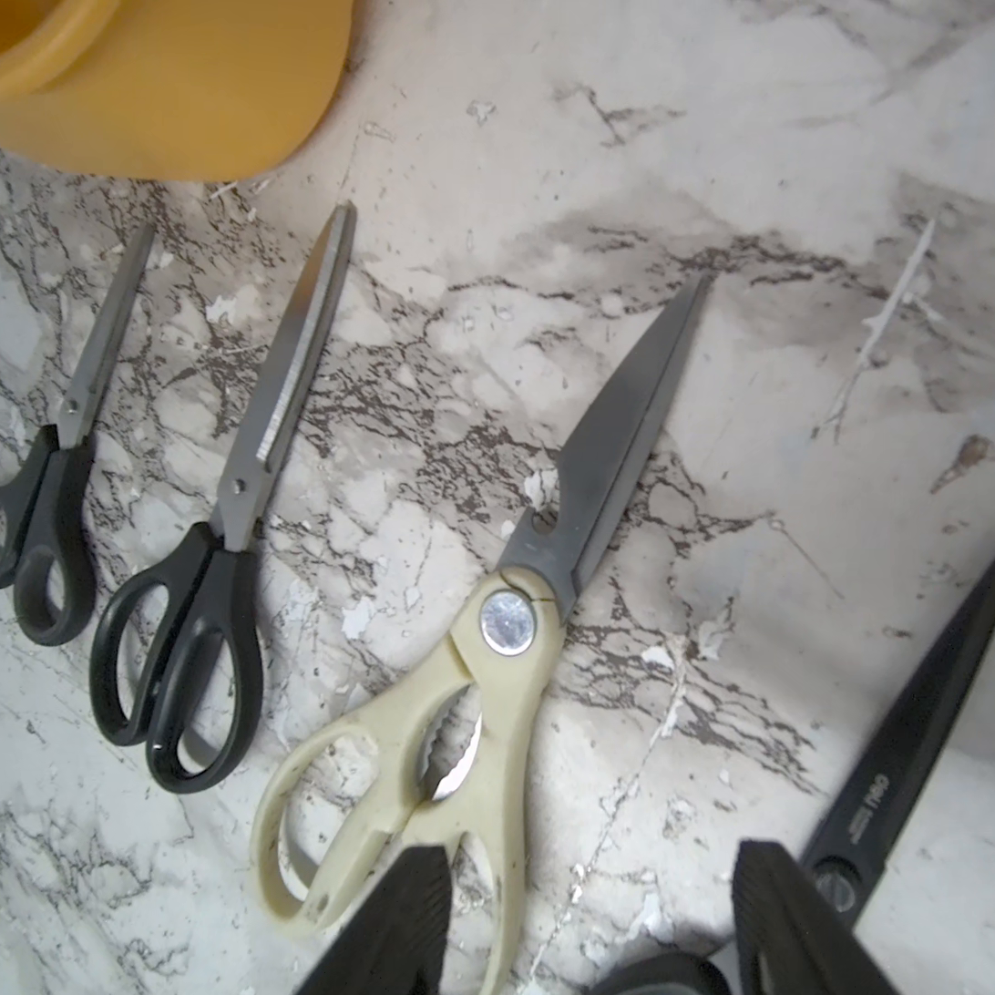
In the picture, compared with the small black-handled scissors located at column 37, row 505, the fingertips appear lower.
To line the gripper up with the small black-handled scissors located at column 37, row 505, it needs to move 7.0 inches to the left.
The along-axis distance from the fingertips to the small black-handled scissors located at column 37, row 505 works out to 4.8 inches.
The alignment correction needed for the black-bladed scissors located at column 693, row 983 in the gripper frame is 1.0 inches to the right and 2.1 inches down.
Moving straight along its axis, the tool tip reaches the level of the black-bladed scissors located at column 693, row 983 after 0.7 inches.
